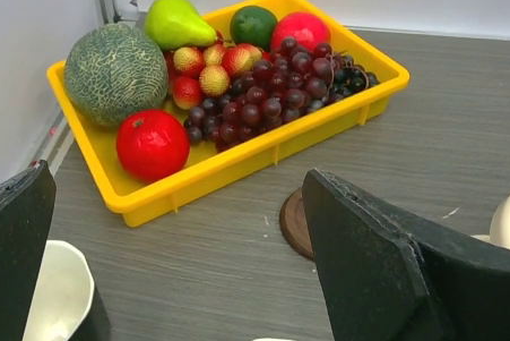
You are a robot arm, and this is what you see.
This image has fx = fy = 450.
For the fingertips to be even with the bin near <213, 177>, the arm must advance 16.9 centimeters.
Measured sideways from the fingers, the position of the bin near <213, 177> is 2.7 centimeters to the right.
